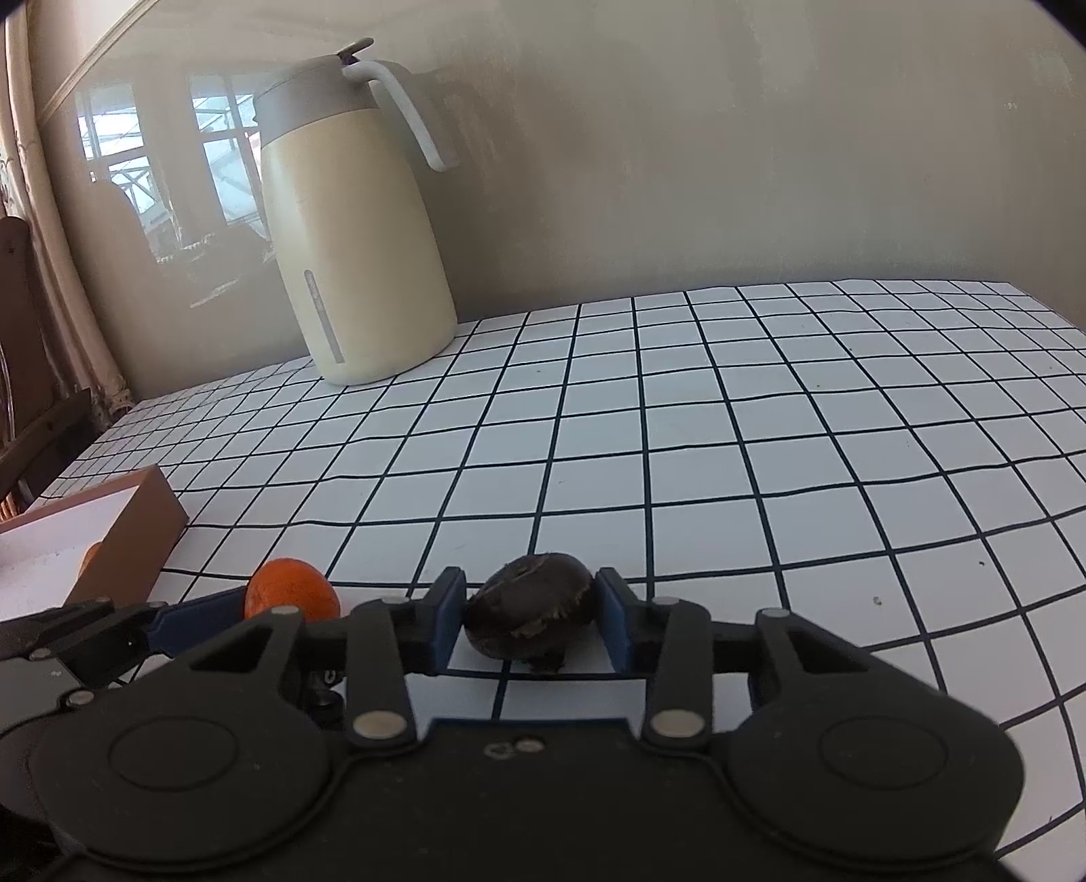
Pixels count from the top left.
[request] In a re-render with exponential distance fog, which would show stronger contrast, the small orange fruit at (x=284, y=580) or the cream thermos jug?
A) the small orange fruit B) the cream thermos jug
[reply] A
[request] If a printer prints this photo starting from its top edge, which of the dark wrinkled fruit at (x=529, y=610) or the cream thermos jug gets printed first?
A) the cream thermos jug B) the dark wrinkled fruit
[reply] A
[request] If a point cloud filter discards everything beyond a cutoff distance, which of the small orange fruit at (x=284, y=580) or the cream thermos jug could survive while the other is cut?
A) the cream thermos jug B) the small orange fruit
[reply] B
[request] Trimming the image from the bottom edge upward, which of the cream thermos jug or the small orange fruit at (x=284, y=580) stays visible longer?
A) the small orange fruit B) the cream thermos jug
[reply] B
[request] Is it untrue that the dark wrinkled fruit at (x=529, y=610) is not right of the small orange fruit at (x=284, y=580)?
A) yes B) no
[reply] A
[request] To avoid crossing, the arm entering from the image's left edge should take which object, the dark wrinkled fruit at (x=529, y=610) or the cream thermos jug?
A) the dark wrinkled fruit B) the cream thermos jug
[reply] B
